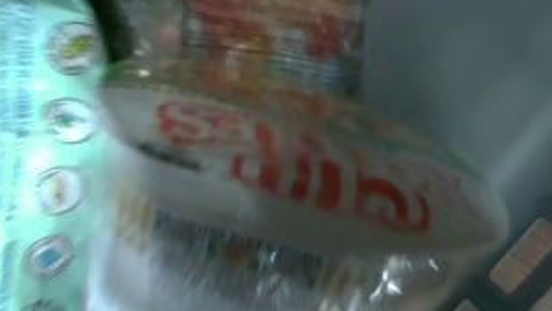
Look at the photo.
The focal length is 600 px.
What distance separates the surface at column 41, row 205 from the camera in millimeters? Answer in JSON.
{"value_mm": 150}

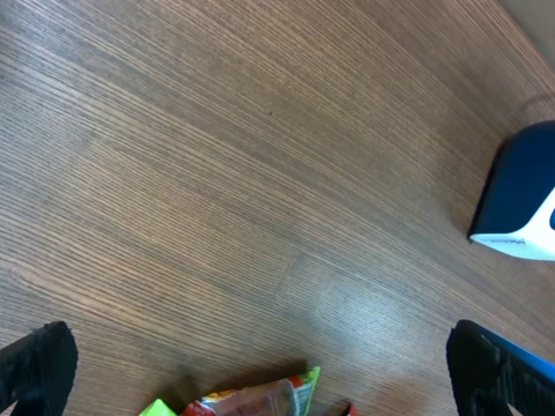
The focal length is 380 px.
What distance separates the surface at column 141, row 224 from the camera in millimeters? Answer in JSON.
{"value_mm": 239}

